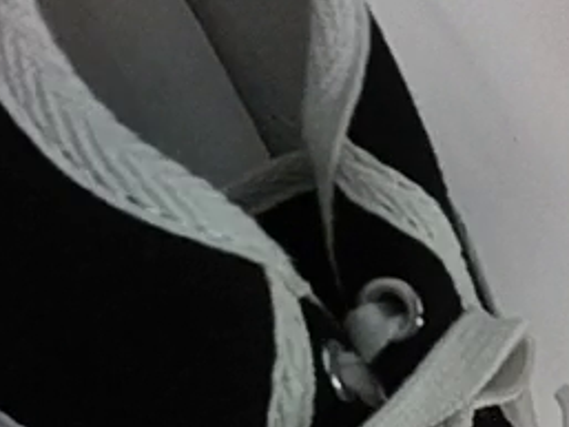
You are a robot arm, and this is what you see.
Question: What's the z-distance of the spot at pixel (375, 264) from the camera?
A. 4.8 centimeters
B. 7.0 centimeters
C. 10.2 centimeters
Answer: C

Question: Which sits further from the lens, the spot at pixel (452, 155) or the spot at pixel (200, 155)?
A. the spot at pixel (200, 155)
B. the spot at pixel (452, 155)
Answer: B

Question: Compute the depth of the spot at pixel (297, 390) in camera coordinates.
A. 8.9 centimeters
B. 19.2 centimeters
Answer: A

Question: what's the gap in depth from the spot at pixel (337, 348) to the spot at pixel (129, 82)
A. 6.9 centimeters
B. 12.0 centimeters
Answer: A

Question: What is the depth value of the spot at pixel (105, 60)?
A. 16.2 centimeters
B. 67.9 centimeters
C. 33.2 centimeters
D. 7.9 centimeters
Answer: A

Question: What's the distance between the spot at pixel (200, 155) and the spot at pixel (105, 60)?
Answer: 3.1 centimeters

